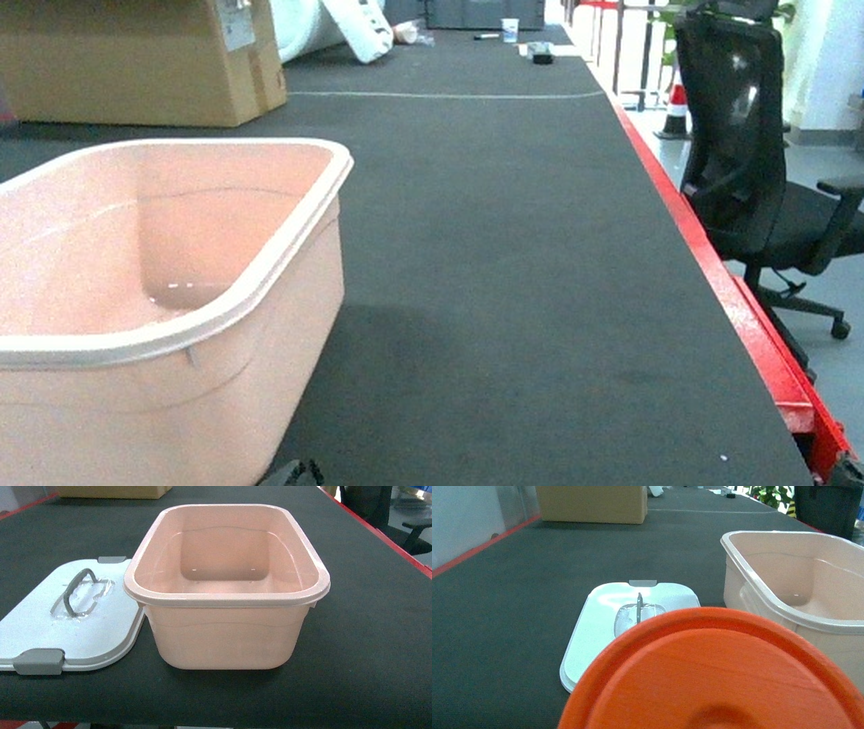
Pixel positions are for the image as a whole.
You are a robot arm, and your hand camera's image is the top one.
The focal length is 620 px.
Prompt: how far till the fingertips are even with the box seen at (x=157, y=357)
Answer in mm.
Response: 153 mm in the pointing direction.

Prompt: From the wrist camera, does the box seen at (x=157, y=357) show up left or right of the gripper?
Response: The box seen at (x=157, y=357)? left.

